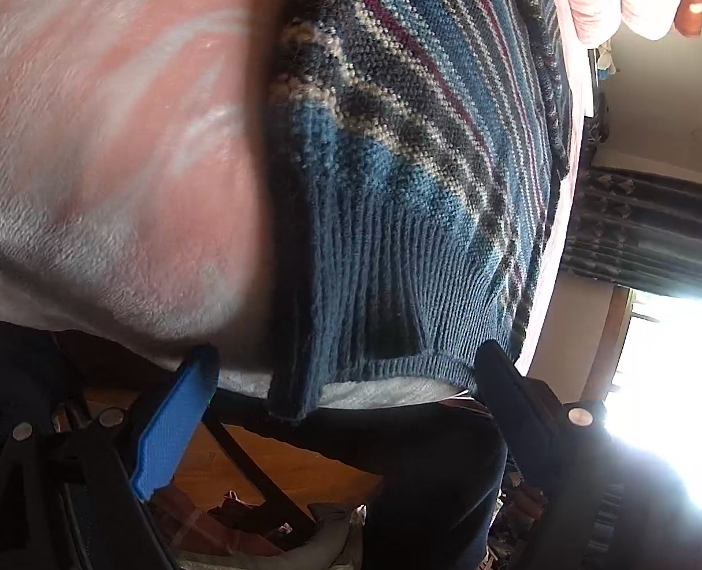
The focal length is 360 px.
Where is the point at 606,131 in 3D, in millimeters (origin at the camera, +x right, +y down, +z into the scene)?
(2004, -1131, 2034)

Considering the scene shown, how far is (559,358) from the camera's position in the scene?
7.525ft

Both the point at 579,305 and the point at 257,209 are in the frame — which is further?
the point at 579,305

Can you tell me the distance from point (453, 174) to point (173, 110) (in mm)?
164

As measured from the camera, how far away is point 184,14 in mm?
57

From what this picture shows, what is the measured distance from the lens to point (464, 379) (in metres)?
0.295

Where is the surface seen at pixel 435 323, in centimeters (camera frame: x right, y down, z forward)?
(5.3, 2.4, 21.8)

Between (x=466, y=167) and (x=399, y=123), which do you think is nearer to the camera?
(x=399, y=123)

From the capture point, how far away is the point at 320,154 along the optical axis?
10.4cm

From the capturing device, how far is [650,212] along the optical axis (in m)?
2.050

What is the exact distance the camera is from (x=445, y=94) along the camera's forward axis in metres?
0.169

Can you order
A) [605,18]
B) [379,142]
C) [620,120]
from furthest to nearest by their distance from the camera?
1. [620,120]
2. [605,18]
3. [379,142]

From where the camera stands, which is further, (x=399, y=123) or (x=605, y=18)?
(x=605, y=18)

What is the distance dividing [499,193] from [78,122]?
28.4 cm

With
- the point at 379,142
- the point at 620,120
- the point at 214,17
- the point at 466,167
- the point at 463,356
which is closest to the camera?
the point at 214,17

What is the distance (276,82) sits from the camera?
0.299 feet

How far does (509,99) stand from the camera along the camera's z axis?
24.9 cm

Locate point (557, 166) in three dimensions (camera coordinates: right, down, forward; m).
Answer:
(0.313, -0.172, 0.447)

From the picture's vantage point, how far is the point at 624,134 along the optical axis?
2.056 meters

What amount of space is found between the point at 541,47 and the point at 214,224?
16.15 inches

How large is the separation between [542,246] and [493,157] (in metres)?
0.266

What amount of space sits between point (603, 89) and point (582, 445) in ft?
9.153

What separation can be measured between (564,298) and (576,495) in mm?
2828
